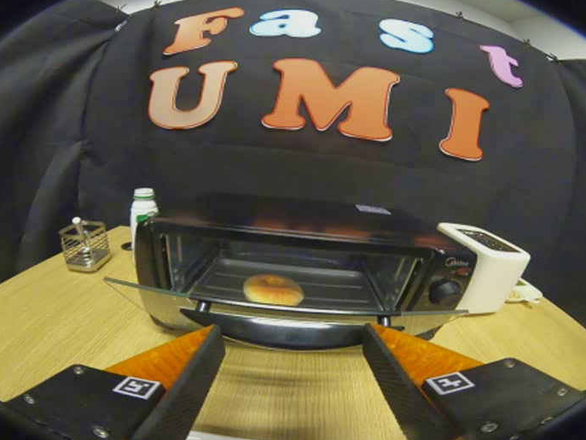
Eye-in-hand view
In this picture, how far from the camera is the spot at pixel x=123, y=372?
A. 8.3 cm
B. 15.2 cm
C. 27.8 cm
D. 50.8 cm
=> A
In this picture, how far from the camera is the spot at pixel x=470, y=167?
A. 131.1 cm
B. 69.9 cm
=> B
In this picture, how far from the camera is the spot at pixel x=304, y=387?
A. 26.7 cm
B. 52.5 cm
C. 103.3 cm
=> A
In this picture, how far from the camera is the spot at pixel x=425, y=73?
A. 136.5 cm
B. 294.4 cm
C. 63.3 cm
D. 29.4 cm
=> C
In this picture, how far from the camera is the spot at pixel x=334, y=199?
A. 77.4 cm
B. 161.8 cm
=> A
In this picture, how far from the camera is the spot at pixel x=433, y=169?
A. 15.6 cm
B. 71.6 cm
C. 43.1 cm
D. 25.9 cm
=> B
